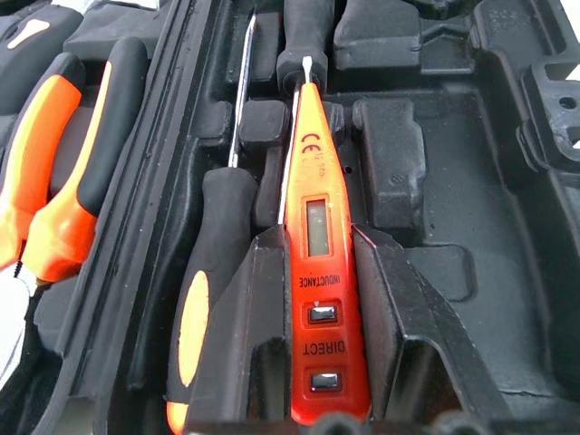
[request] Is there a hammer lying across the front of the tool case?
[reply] No, there isn't.
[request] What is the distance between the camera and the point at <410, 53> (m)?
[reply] roughly 0.141 meters
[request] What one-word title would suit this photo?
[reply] Toolbox
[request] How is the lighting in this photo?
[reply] The scene is brightly lit, with pale glare at some of the edges.
